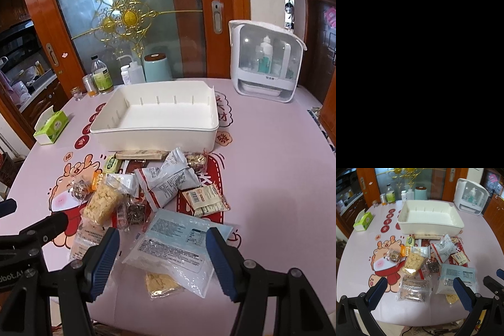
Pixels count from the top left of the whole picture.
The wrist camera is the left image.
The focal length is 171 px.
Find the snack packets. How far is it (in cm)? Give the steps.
Location: (170, 183)
Edge pixels: (144, 191), (189, 167)
Size in the image = sqrt((189 - 144)**2 + (191 - 167)**2) = 51 px
Actual size ~ 10.5 cm
Depth = focal length * actual size / size in the image = 171 * 10.5 / 51 = 35.2 cm
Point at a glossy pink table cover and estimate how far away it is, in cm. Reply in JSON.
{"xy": [274, 188], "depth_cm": 32.2}
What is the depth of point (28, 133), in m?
1.046
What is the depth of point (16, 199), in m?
0.427
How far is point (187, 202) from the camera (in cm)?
34.0
